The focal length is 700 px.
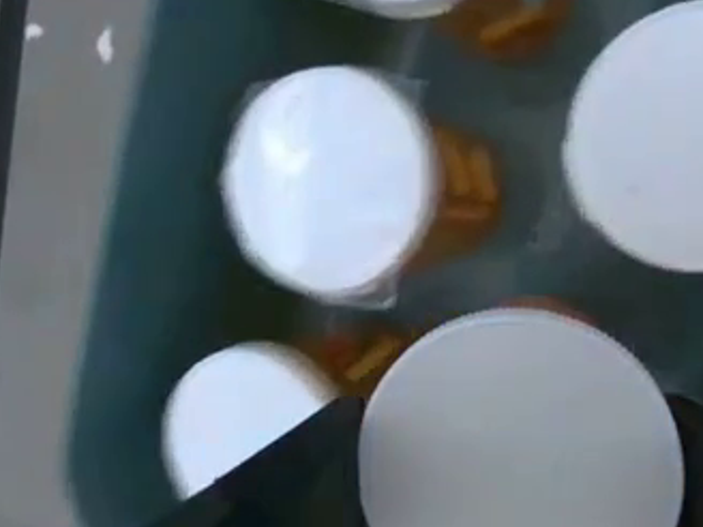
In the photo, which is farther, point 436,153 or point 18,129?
point 18,129

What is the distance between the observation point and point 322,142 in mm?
136

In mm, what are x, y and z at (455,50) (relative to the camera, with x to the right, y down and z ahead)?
(29, -59, 193)

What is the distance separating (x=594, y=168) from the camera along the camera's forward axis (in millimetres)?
114

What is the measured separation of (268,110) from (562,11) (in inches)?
3.30

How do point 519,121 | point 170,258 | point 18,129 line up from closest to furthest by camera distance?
1. point 170,258
2. point 519,121
3. point 18,129

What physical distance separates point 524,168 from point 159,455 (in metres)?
0.117

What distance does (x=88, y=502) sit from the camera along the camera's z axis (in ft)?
0.511

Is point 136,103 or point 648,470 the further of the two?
point 136,103

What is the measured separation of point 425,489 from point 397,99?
0.234 ft

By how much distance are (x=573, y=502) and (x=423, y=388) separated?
2.6 cm

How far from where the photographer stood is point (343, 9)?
155 millimetres

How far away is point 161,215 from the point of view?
152 mm

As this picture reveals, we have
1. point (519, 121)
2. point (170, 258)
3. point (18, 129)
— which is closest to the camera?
point (170, 258)

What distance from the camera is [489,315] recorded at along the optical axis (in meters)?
0.098

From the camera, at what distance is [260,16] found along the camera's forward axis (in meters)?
0.148

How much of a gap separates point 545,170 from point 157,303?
4.09 inches

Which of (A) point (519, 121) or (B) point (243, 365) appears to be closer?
(B) point (243, 365)

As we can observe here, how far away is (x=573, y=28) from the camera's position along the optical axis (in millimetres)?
179

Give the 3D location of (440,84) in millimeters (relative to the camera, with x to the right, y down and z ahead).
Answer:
(25, -50, 195)

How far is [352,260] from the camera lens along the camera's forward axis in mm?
136

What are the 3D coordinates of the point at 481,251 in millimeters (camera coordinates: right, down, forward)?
(37, -3, 194)
